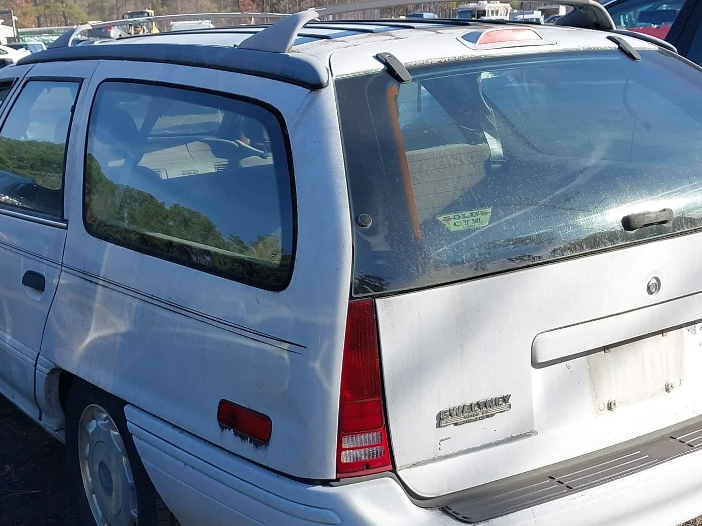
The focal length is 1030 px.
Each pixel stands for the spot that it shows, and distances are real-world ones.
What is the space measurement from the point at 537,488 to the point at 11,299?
2.29 m

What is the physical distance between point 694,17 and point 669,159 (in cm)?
359

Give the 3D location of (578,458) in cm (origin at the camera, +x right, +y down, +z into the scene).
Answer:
(63, 55, 289)

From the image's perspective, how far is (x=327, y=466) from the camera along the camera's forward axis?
2.58 metres

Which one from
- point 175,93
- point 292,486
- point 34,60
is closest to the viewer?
point 292,486

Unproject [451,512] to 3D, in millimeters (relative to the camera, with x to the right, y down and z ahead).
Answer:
(261, 647, 2647)

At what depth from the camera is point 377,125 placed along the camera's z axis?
8.99 ft

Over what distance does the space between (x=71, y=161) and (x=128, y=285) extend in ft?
2.28

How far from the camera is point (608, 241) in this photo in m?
2.87

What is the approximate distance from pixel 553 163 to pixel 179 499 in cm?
147

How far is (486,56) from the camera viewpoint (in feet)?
10.3

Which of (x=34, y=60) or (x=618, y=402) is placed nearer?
(x=618, y=402)

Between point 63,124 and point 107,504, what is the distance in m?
1.42

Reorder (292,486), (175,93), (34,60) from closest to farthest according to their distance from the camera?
(292,486) < (175,93) < (34,60)

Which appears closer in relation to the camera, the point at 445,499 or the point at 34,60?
the point at 445,499

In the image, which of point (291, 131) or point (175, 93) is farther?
point (175, 93)

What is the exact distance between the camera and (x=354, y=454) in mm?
2583

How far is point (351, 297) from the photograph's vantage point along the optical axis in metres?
2.54

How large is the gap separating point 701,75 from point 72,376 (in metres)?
2.47

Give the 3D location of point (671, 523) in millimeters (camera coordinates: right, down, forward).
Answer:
(925, 756, 2994)

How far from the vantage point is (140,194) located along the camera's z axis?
10.9ft

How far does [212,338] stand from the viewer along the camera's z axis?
9.33ft

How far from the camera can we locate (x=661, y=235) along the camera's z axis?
2978mm
